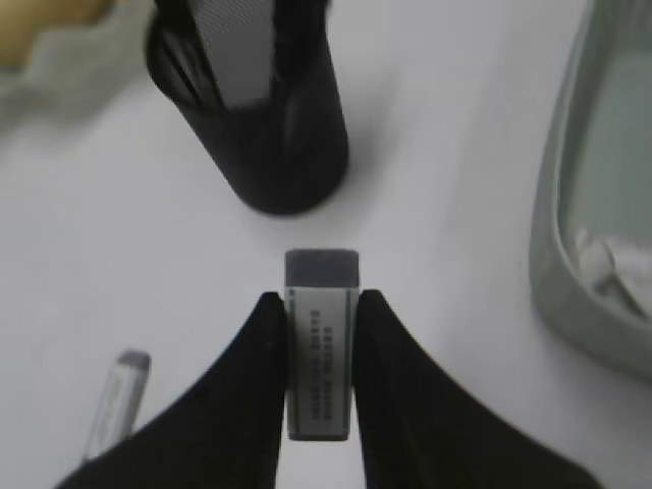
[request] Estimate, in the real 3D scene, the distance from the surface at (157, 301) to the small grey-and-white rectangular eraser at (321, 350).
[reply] About 206 millimetres.
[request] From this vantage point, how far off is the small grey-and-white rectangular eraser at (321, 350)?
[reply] About 108 millimetres.
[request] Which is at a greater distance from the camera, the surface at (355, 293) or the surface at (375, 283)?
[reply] The surface at (375, 283).
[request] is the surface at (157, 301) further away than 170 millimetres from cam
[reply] Yep.
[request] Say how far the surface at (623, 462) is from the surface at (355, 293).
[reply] About 199 millimetres.
